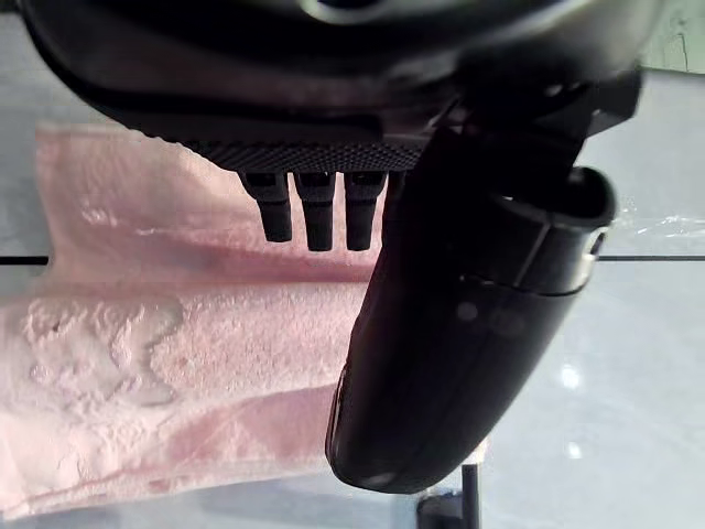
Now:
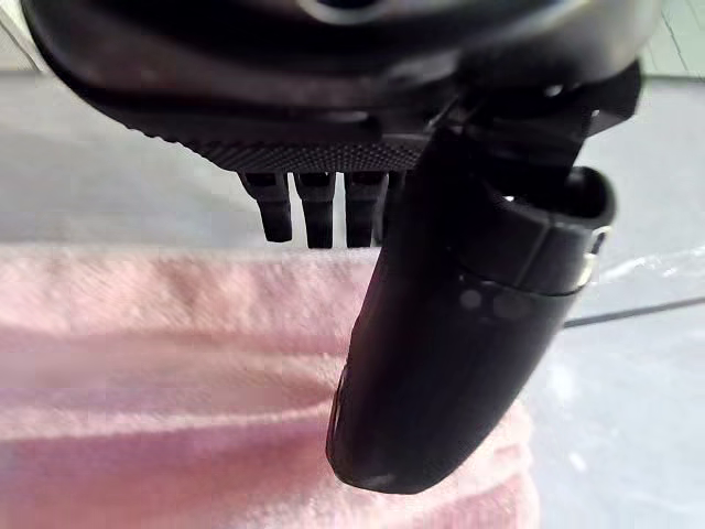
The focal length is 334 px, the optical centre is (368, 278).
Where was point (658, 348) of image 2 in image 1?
[591, 281]
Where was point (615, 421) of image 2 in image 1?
hidden
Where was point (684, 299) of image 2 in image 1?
[621, 251]
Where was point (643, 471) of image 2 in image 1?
[560, 353]
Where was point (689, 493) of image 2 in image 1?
[592, 376]
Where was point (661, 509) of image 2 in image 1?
[568, 380]
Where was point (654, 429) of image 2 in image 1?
[575, 330]
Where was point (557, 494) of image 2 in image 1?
hidden
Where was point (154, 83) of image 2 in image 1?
on the gripper
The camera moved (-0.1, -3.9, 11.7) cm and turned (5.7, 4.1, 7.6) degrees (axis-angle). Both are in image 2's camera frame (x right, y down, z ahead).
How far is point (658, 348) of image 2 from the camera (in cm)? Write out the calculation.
Same point in image 1: (591, 281)
Lens distortion: small
Corrected for the turn = (591, 281) rotated by (-5.7, -4.1, -7.6) degrees = (559, 287)
Shift in x = 559 - 658 = -99 px
Pixels from centre = 559 - 368 = 191 px
Depth = (focal length * move right - pixels from centre * move ahead) / shift = (334 * (-0.1) - 191 * 11.7) / (-99) = (-33.4 - 2234.7) / (-99) = -2268.1 / (-99) = 22.9 cm
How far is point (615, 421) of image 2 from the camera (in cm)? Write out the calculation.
Same point in image 1: hidden, so can't triangulate
Estimated depth ~ 21.1 cm
